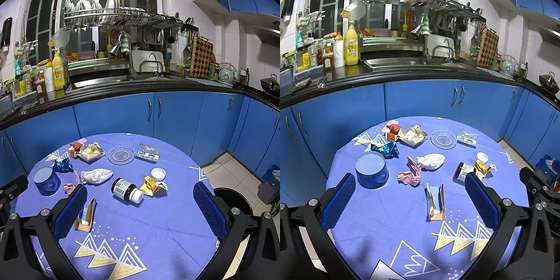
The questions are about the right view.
- more distant of the spot at <501, 101> / the desk near <388, 232>: The spot at <501, 101>.
- depth excess of the spot at <477, 146> over the spot at <466, 208>: 17.3 centimeters.
- range to the spot at <426, 110>: 61.2 centimeters.
- the spot at <391, 115> camera distance: 54.2 centimeters.
- point-to-point distance the spot at <477, 146>–the spot at <333, 192>: 44.7 centimeters.
- the torn carton near <436, 202> depth from viewpoint: 26.9 centimeters.
- the spot at <333, 192> distance to camera: 7.3 centimeters.
